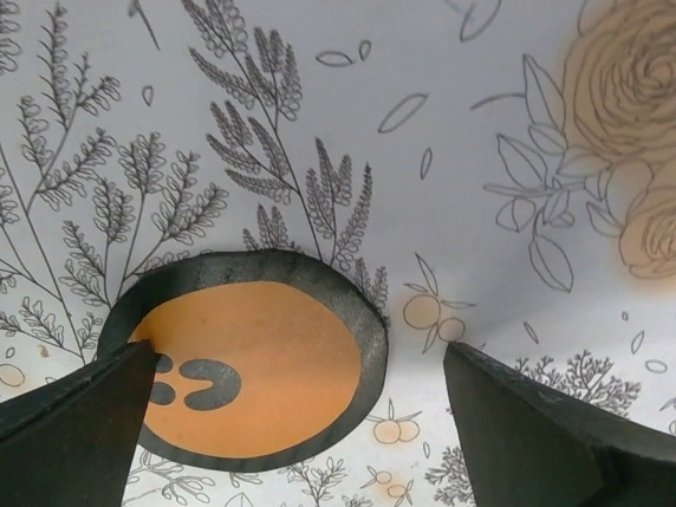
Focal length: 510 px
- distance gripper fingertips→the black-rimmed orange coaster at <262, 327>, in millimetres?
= 13
